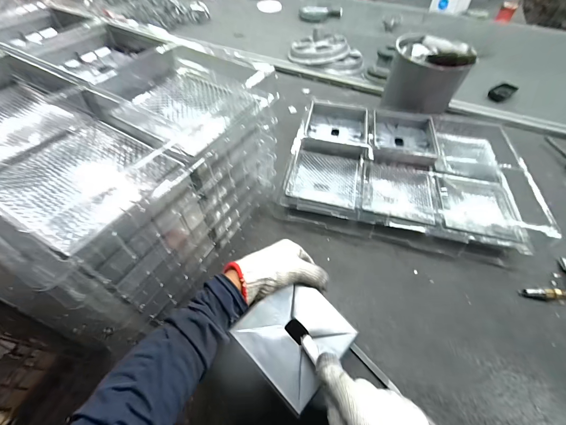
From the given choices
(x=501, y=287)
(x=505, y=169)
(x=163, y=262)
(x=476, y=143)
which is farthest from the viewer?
(x=476, y=143)

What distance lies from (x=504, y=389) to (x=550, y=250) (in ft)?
0.99

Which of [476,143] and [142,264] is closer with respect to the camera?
[142,264]

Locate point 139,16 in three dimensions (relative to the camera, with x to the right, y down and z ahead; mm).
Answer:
(-566, -773, 1048)

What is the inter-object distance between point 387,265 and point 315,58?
2.453ft

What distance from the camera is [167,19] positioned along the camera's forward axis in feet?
3.47

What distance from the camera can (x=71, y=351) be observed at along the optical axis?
91.8 cm

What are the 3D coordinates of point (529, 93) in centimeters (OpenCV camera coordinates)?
(98.5, -47.7, 105.9)

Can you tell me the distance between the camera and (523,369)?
0.38 m

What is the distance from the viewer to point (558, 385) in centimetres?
37.1

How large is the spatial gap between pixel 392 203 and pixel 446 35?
116.1cm

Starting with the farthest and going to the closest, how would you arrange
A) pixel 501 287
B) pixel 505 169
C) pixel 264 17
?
pixel 264 17 → pixel 505 169 → pixel 501 287

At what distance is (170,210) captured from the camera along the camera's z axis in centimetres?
30.2

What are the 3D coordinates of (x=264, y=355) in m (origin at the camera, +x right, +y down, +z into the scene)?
(-0.023, 0.177, 0.328)

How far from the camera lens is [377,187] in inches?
22.17

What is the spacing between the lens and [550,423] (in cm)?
34.7

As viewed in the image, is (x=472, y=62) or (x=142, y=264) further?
(x=472, y=62)

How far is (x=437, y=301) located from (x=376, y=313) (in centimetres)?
11.0

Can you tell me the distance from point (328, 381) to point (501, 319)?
0.33 metres

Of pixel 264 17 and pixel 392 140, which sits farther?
pixel 264 17

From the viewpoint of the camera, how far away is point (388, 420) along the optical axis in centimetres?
25.3

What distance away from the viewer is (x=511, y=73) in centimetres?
111.7

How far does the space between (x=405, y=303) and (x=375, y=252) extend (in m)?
0.10
